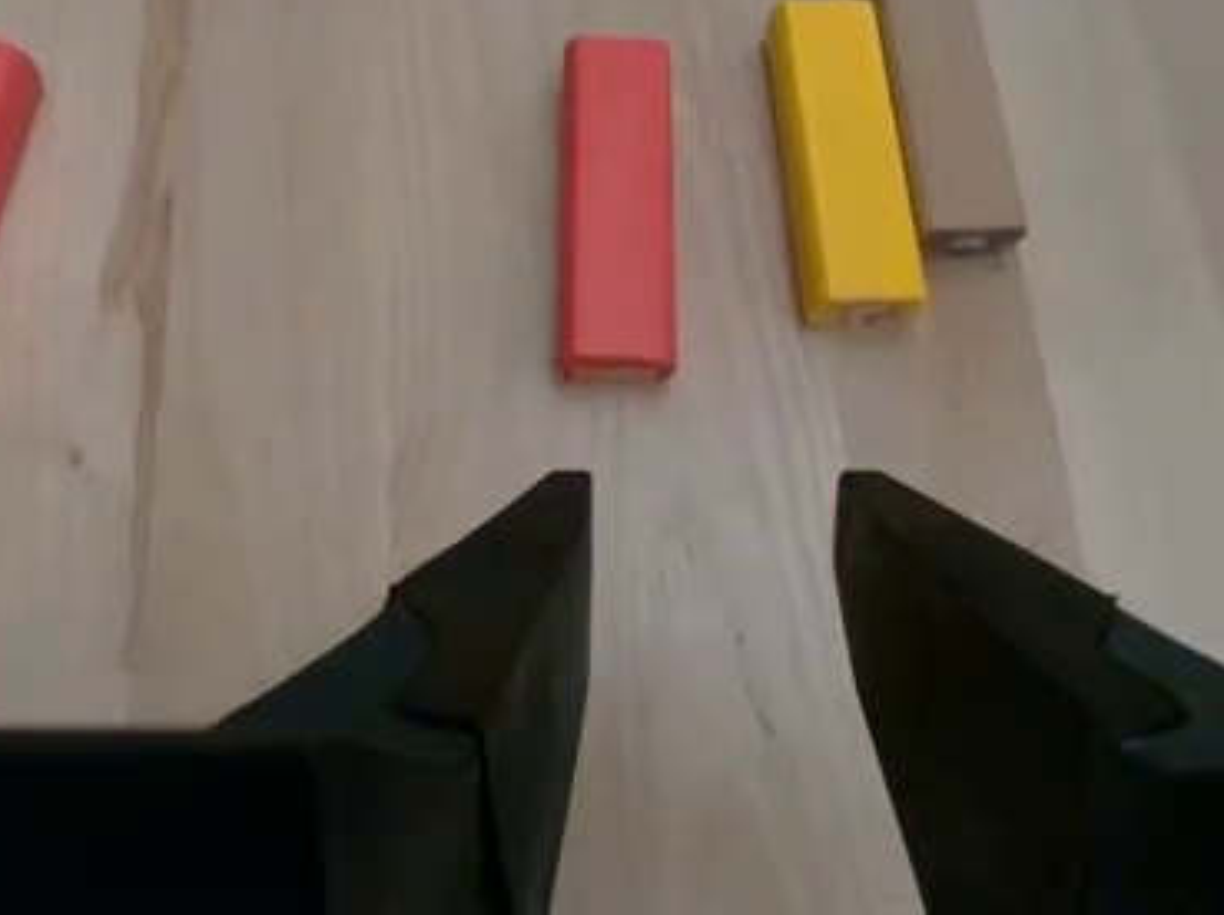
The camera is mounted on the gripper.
If you rotated the image a full 360 degrees, which side of the red block at [618, 250] would the yellow block at [837, 154] be on, left or right?

right

If a cover slid in from the right edge of the image, would the red block at [618, 250] be hidden before or after the yellow block at [837, 154]?

after

